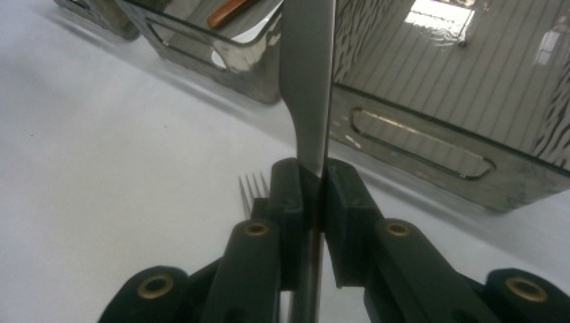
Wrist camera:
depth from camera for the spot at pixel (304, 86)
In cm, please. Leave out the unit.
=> 7.9
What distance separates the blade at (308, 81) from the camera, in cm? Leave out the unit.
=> 7.8
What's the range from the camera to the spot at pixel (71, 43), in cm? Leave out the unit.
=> 33.6
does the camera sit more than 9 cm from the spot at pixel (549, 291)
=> no
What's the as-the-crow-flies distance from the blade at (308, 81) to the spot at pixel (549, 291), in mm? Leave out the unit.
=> 67
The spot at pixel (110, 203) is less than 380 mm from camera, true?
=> yes
